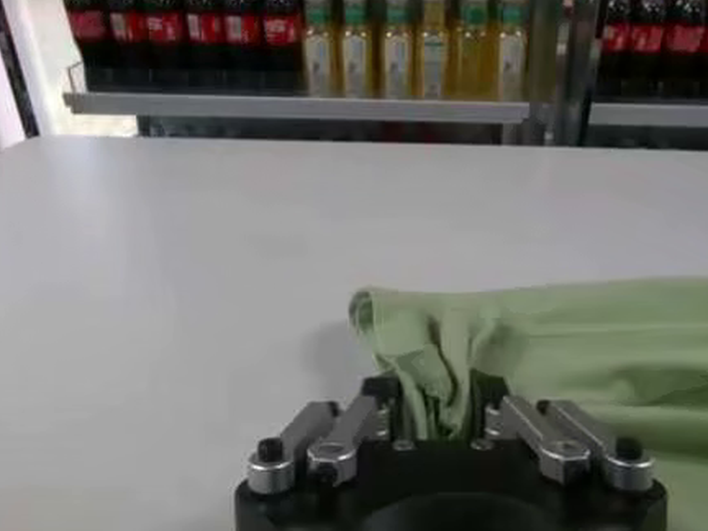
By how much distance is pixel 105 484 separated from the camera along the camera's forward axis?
0.202 metres

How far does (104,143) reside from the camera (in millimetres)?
539

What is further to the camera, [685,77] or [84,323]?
[685,77]

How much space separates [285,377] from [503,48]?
91.0 centimetres

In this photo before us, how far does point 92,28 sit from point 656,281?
1.072 m

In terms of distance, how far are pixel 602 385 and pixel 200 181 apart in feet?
1.133

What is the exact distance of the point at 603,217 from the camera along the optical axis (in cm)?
39.1

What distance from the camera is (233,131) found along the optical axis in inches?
50.48

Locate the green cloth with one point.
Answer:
(440,369)

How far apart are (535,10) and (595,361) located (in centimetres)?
89.7

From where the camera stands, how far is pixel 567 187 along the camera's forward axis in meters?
0.442

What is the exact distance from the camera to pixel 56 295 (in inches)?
12.23

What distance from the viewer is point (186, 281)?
0.322 metres

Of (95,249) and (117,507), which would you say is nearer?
(117,507)

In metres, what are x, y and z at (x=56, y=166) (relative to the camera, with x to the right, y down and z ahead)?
(-0.255, -0.085, 0.485)

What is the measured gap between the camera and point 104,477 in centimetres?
20.4

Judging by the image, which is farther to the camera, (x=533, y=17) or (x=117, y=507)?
(x=533, y=17)

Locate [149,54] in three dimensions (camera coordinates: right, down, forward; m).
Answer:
(-0.381, -0.395, 1.042)
